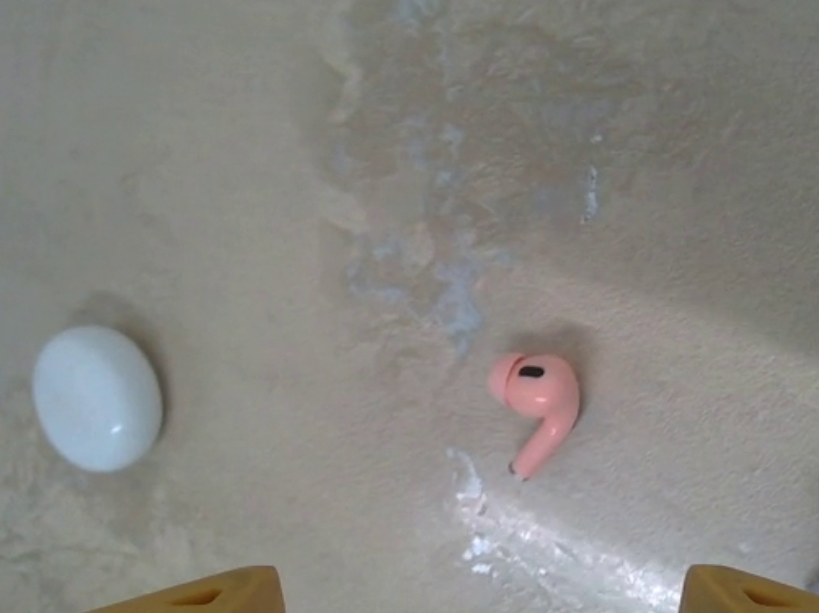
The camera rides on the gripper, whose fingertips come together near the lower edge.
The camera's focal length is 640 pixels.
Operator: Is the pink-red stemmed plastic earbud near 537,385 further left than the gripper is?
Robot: no
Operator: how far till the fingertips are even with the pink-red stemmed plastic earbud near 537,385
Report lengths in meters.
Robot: 0.056 m
